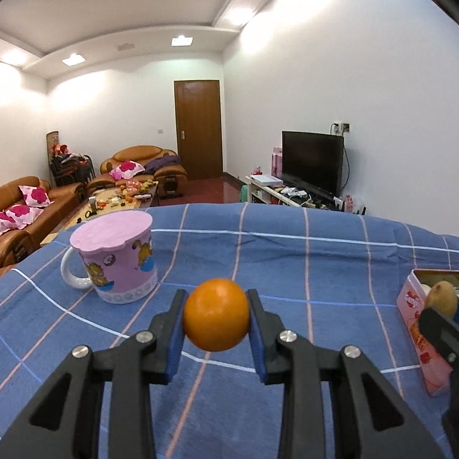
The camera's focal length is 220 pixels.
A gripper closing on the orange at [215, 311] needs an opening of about 3.1 centimetres.
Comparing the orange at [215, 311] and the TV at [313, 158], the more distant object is the TV.
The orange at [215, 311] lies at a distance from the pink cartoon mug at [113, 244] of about 14.1 centimetres.
